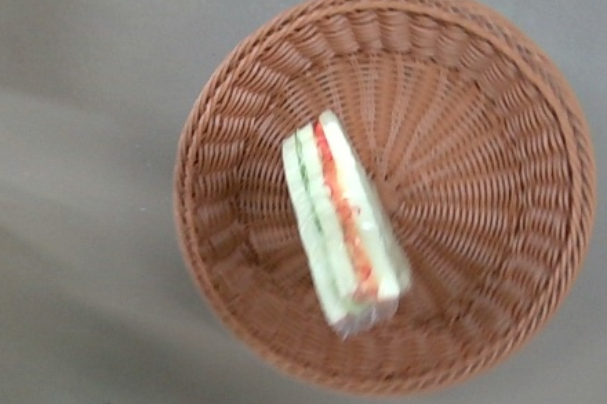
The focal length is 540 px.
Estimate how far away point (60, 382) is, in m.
0.506
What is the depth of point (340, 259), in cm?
32.8
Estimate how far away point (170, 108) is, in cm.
42.5
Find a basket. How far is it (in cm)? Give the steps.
Pixel: (465, 124)
Endpoints: (175, 189), (593, 189)
Size in the image = 593 − 175 = 418 px
True size ≈ 28.8 cm
Distance = focal length × true size / size in the image = 540 × 28.8 / 418 = 37.2 cm
